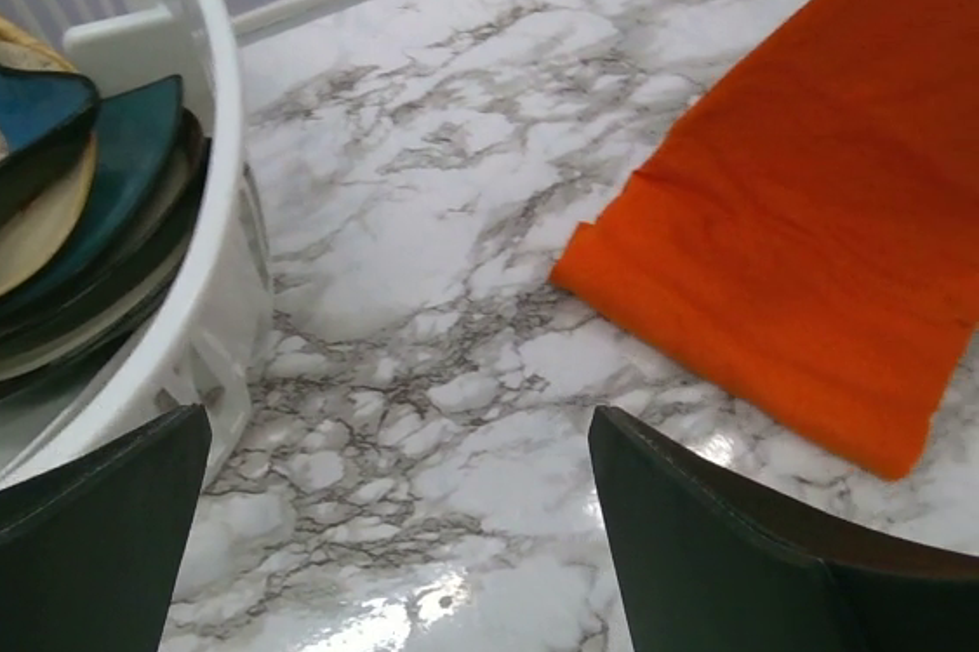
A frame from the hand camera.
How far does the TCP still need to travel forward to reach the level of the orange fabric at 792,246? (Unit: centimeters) Something like 21.6 cm.
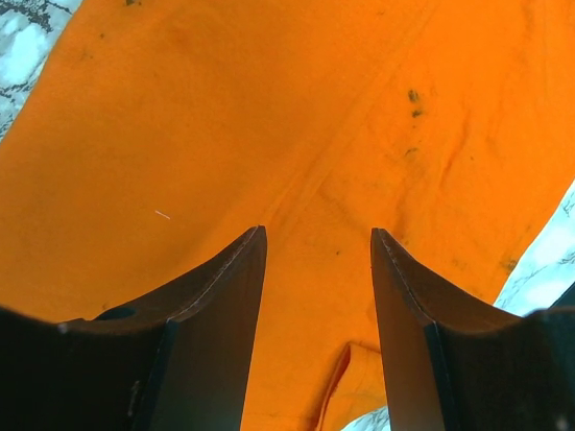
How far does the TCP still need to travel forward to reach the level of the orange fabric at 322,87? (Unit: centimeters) Something like 8.7 cm.
